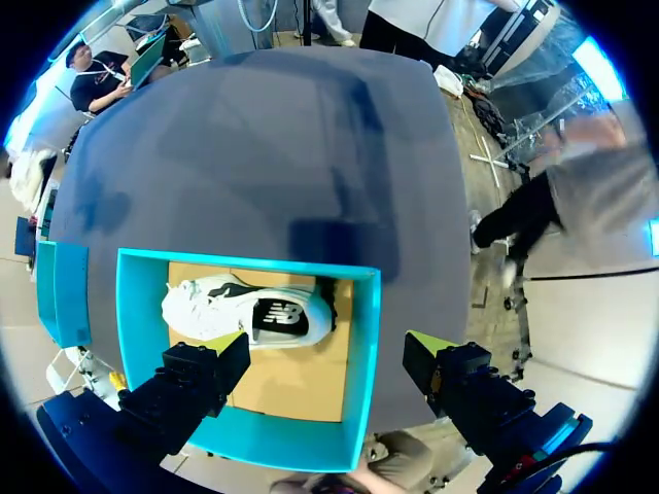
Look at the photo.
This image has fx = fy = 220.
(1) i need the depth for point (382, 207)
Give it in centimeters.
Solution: 37.5cm
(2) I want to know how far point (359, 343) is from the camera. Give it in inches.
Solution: 10.6in
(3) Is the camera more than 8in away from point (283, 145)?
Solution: yes
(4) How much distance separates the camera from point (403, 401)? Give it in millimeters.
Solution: 336mm
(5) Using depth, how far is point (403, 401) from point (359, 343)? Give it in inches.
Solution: 8.4in
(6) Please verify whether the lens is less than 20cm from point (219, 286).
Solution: no
